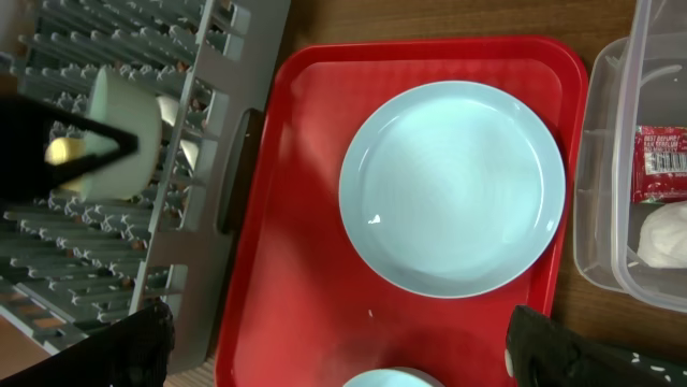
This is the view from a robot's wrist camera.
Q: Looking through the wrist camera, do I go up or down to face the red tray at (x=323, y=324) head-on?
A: Down.
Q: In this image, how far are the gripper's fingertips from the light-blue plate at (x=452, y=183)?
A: 238 millimeters.
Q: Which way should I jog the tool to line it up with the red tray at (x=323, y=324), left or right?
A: Left.
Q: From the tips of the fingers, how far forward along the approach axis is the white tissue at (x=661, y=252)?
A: 112 millimeters.
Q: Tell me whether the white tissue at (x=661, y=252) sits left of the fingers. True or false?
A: False.
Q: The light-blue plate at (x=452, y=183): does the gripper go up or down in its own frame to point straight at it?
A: Down.
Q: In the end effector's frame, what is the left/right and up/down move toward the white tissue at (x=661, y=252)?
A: Right: 201 millimeters, down: 53 millimeters.
